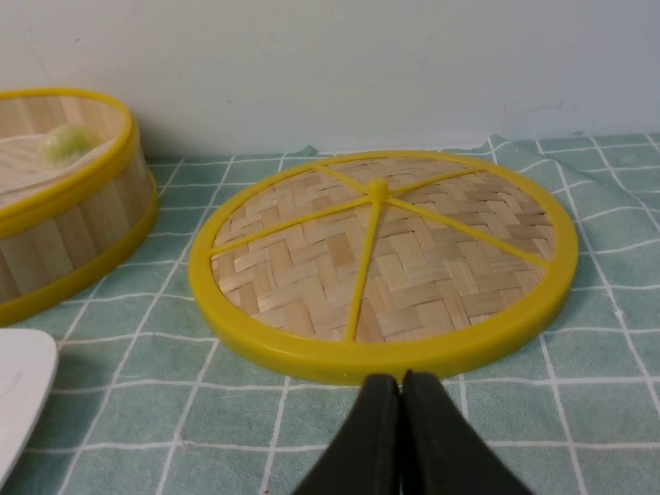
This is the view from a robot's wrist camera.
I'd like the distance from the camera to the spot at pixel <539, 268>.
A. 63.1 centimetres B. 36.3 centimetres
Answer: B
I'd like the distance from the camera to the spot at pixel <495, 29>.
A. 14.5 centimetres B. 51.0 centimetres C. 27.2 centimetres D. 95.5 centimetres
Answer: B
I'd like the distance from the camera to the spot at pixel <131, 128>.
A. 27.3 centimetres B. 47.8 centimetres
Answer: B
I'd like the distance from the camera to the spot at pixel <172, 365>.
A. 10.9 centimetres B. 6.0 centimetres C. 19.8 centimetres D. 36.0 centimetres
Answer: D
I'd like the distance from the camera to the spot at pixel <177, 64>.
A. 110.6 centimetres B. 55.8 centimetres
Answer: B
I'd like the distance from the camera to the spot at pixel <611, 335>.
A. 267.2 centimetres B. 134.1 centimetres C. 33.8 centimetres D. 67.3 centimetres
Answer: C
